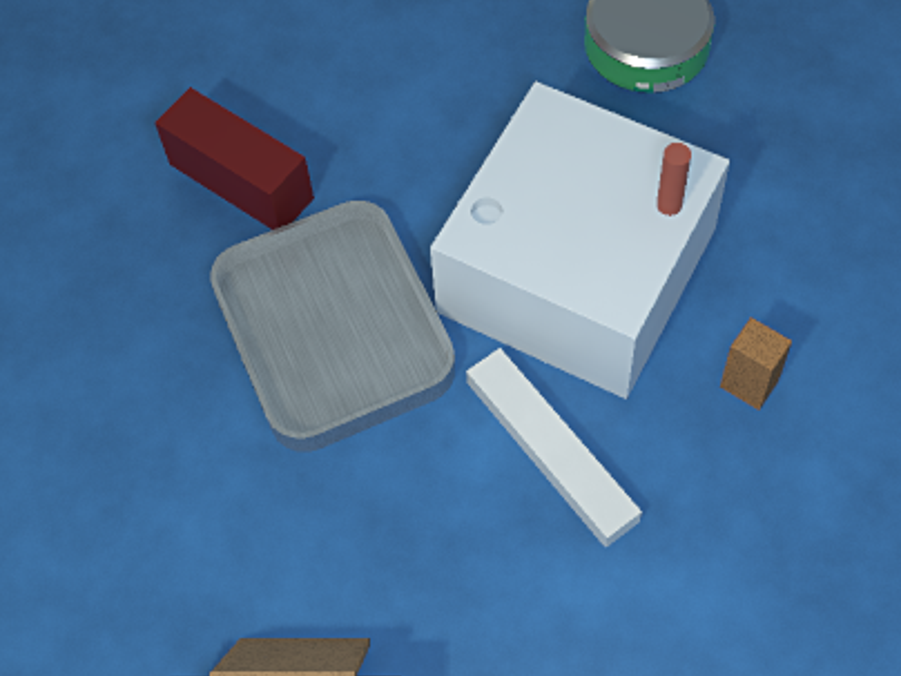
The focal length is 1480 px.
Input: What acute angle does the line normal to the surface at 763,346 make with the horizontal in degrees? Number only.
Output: 89
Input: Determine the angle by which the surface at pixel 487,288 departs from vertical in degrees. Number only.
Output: 0
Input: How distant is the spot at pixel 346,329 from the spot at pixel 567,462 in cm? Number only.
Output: 16.1
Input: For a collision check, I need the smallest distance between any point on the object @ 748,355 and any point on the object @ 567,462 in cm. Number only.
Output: 9.1
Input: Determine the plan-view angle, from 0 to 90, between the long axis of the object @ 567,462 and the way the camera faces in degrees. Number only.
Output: 32
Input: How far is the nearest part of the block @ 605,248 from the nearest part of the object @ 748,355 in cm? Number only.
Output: 4.5
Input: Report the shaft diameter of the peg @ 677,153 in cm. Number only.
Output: 1.5
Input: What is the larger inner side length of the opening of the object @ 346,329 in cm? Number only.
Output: 13.2
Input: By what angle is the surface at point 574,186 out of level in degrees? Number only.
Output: 0
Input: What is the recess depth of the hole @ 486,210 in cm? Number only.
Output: 0.9
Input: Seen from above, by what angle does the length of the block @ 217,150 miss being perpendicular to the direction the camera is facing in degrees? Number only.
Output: 36
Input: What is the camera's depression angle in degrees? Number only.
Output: 62
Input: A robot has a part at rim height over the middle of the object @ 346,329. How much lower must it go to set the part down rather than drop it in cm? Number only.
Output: 1.6
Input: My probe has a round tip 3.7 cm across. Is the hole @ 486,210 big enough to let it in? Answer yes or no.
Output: no
